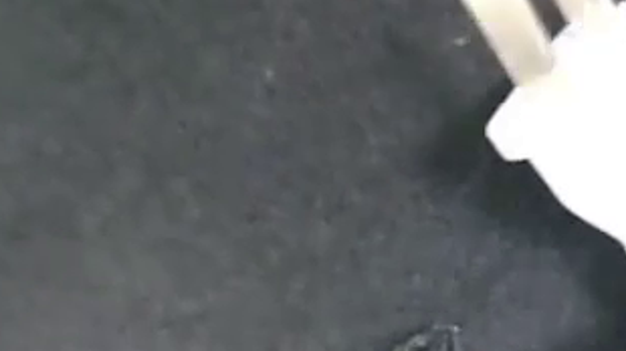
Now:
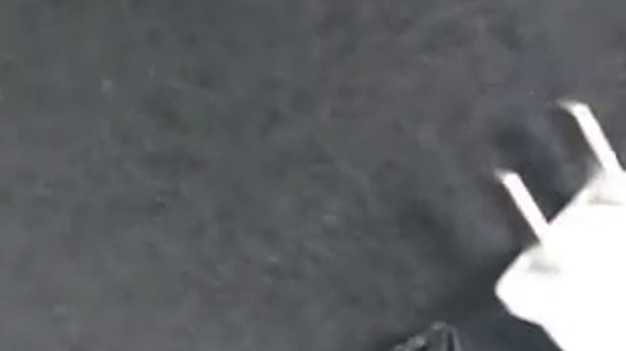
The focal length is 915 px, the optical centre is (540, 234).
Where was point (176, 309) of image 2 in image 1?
[113, 177]
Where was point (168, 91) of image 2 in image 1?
out of view
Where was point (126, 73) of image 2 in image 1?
out of view
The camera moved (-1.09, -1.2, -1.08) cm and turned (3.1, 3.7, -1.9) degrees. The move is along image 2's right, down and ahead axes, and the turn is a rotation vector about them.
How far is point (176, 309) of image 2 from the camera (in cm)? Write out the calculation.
In image 1: (113, 177)
Lens distortion: small
Corrected for the turn = (113, 177) rotated by (-3.1, -3.7, 1.9) degrees = (41, 210)
Disparity in x = 41 - 176 = -135 px
Pixels from centre = 41 - 540 = -499 px
Depth = (focal length * move right - pixels from centre * move ahead) / disparity = (915 * (-1.09) - (-499) * (-1.08)) / (-135) = (-997.35 - 538.92) / (-135) = -1536.27 / (-135) = 11.4 cm
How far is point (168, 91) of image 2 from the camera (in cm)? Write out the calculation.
In image 1: out of view, so can't triangulate
Depth ≈ 10.6 cm
